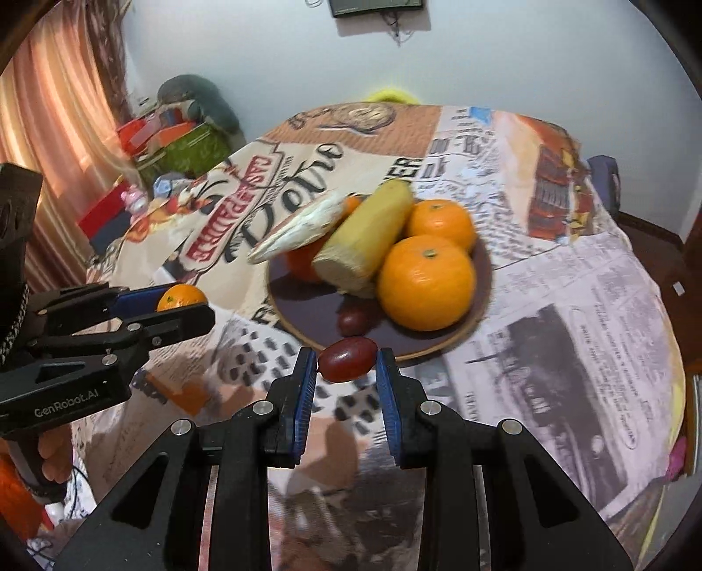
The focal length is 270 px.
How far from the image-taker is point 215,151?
1.328 metres

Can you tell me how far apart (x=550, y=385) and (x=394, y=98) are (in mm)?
1278

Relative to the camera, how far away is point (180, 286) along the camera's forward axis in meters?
0.138

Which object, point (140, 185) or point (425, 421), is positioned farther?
point (140, 185)

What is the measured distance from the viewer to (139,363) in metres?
0.090

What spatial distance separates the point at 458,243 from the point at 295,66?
1.366 metres

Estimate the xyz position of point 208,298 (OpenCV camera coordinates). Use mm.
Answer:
(-139, 7, 257)

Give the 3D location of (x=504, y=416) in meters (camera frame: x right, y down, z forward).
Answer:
(0.103, 0.080, 0.138)

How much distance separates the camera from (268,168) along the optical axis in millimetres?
426

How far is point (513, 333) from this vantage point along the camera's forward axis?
17.4cm

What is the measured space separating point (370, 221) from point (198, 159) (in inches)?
59.24

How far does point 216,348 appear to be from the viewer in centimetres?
21.0

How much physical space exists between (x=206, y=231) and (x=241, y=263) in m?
0.098

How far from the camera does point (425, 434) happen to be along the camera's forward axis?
0.070 meters

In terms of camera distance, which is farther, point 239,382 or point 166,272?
point 166,272

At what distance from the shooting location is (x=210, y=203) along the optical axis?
0.358 metres

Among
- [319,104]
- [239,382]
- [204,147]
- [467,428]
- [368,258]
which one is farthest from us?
[204,147]
